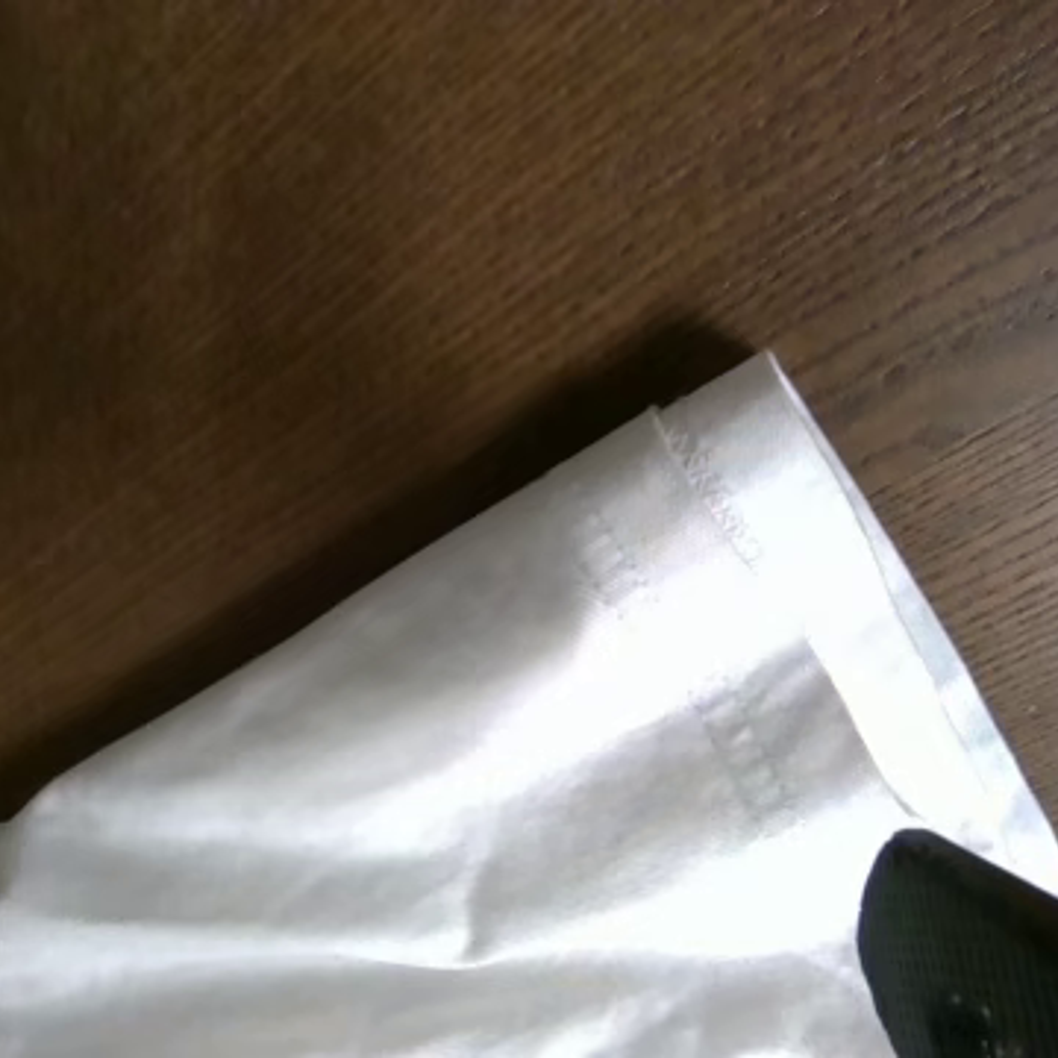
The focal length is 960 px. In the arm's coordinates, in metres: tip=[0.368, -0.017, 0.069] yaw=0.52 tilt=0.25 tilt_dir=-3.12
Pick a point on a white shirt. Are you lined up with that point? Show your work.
White shirt: pixel (577, 768)
Spot straight below the gripper: (509, 624)
Offset right in the picture ≈ 0.012 m
Offset up in the picture ≈ -0.028 m
Picture right, in the arm's axes = (cos(yaw), sin(yaw)) = (cos(0.52), sin(0.52)) = (0.868, 0.497)
Picture up, in the arm's axes = (-sin(yaw), cos(yaw)) = (-0.497, 0.868)
Move = offset right * picture right + offset up * picture up = 0.012 * (0.868, 0.497) + (-0.028) * (-0.497, 0.868) = (0.024, -0.018) m
Target = tip + move = (0.368, -0.017) + (0.024, -0.018) = (0.392, -0.035) m
Distance to move = sqrt(0.024^2 + (-0.018)^2) = 0.030 m
Lined up (within 0.02 m)? 0.030 >= 0.02, so no
